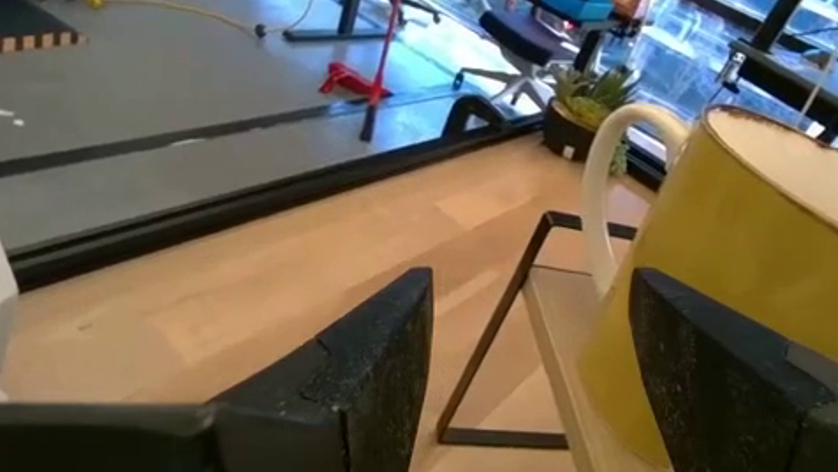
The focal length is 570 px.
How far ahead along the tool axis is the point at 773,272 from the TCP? Approximately 4.3 centimeters
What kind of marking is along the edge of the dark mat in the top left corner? Alternating dark and tan stripes
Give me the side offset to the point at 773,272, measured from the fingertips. 7.2 centimeters right
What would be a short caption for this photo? Gripper reaching around a yellow mug
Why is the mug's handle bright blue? It isn't blue; the handle is cream.
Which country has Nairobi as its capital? Nairobi is the capital of Kenya.
